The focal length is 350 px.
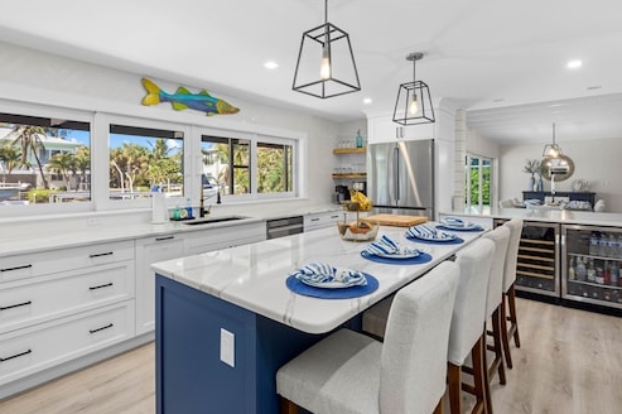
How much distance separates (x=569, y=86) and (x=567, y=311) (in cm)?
239

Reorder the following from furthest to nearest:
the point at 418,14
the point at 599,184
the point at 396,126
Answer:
the point at 599,184
the point at 396,126
the point at 418,14

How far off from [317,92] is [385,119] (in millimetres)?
1304

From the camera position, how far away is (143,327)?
9.25 ft

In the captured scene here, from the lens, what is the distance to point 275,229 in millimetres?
3973

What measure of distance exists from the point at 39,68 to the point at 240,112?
2.01 m

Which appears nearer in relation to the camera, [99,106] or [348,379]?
[348,379]

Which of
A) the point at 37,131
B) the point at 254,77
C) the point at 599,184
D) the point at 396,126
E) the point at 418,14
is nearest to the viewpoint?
the point at 418,14

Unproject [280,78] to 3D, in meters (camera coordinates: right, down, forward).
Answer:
(-0.30, -1.30, 3.42)

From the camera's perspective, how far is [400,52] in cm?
274

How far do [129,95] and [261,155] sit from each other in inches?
73.7

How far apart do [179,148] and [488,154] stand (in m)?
7.82

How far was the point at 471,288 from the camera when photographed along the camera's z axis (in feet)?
5.10

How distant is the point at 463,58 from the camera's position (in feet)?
9.45

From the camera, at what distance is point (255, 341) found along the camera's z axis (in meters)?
1.27

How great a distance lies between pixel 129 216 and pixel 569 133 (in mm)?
9352

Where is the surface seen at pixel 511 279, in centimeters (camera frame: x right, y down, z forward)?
(146, 52, 256)

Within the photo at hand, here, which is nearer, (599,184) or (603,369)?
(603,369)

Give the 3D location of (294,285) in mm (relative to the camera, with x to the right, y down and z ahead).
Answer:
(-64, 306, 1388)

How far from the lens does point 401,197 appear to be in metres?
4.66

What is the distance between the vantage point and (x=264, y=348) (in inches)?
51.5

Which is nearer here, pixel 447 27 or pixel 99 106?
pixel 447 27

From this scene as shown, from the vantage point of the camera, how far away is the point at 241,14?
209cm
